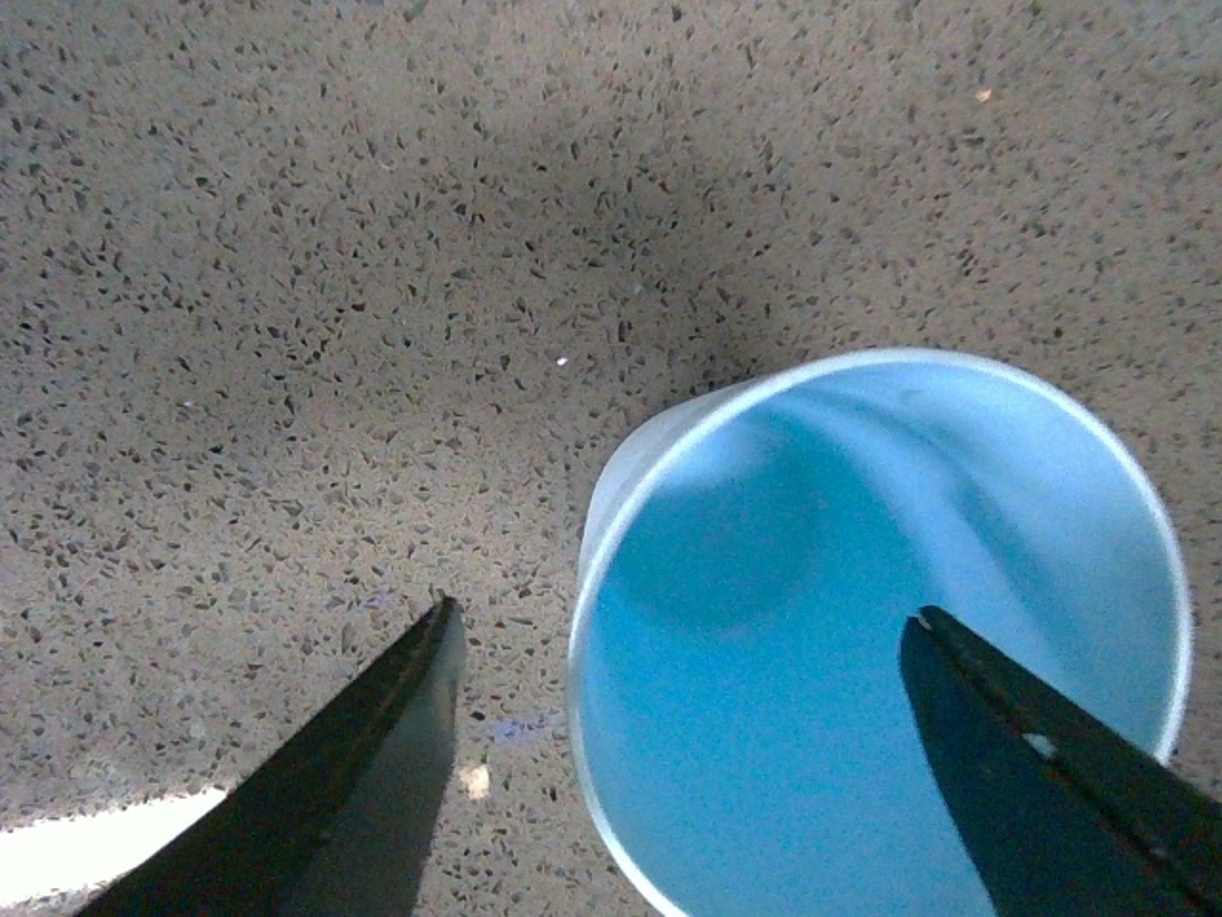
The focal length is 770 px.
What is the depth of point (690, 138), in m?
0.16
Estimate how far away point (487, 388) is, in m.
0.16
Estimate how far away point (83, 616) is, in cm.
15.5
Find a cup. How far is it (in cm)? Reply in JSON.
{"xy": [774, 524], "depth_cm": 16.7}
